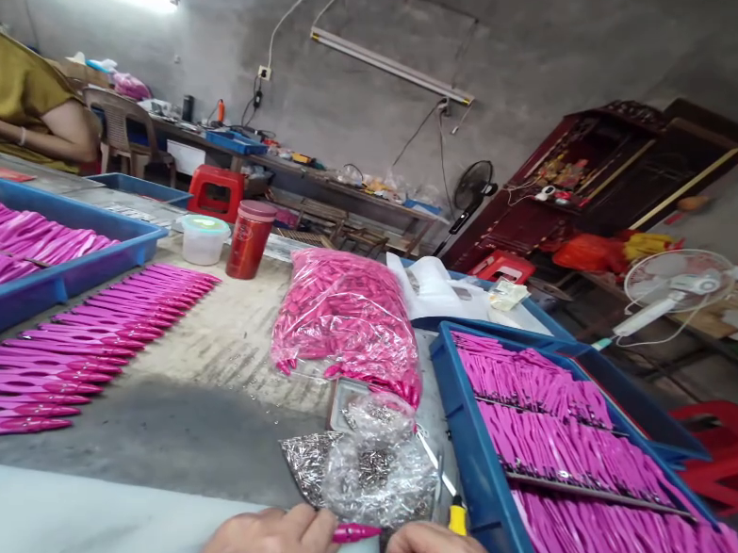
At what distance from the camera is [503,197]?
2535 mm

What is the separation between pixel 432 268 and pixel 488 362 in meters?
0.369

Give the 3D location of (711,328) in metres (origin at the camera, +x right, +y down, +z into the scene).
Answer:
(1.892, 0.392, 1.787)

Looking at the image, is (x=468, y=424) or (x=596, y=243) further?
(x=596, y=243)

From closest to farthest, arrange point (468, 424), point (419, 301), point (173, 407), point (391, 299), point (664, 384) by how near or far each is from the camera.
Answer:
point (173, 407), point (468, 424), point (391, 299), point (419, 301), point (664, 384)

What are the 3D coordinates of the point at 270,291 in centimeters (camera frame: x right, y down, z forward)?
(-19.6, 4.0, 56.8)

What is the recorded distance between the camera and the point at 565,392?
448 mm

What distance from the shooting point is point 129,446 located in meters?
0.231

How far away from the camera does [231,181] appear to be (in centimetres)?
186.2

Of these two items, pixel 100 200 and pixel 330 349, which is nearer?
pixel 330 349

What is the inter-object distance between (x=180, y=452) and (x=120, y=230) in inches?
19.16

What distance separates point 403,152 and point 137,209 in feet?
7.710

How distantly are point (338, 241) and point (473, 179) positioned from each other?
1.171 meters

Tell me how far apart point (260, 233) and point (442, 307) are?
1.304 ft

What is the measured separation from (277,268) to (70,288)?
0.365 m

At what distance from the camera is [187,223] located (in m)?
0.497

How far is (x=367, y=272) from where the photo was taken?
22.20 inches

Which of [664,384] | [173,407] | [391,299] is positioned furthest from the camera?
[664,384]

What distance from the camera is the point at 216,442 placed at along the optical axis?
0.860 ft

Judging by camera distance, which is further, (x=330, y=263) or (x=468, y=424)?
(x=330, y=263)

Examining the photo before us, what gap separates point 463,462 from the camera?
34.2cm

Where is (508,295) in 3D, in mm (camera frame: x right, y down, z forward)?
(403, 77, 894)

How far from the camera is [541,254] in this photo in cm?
324.9
